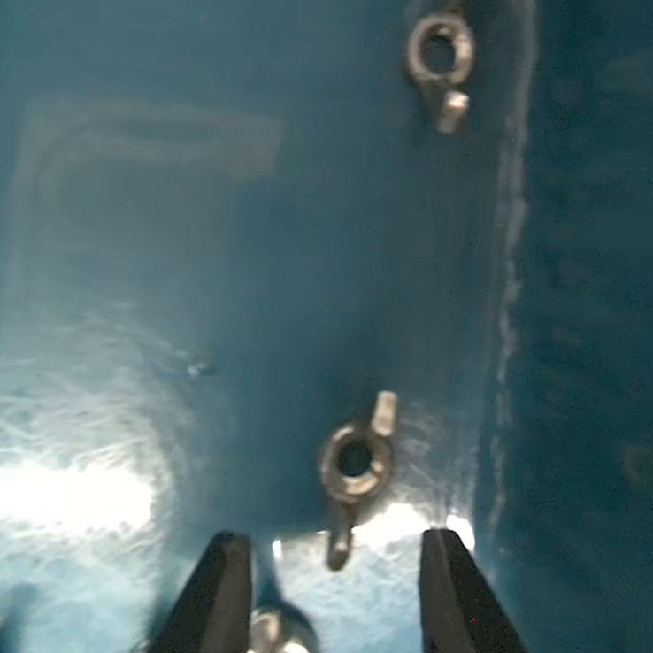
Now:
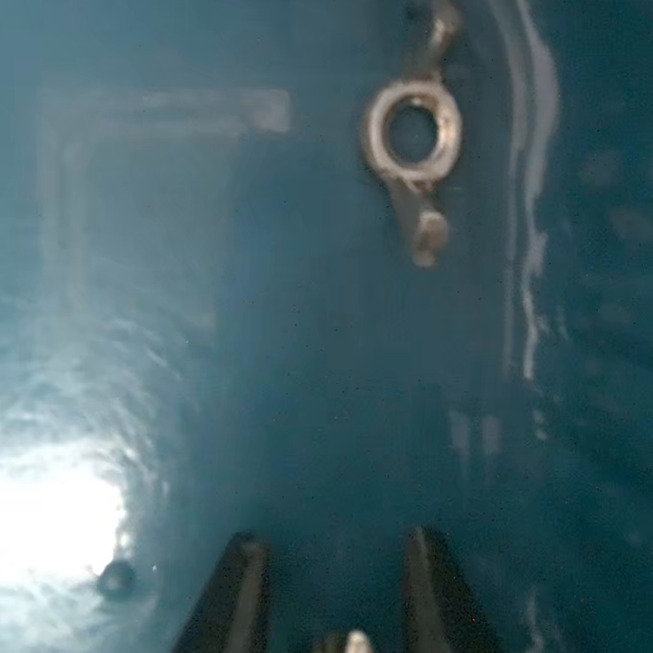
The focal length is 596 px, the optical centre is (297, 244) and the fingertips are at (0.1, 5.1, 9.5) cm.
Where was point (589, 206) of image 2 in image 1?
[557, 115]
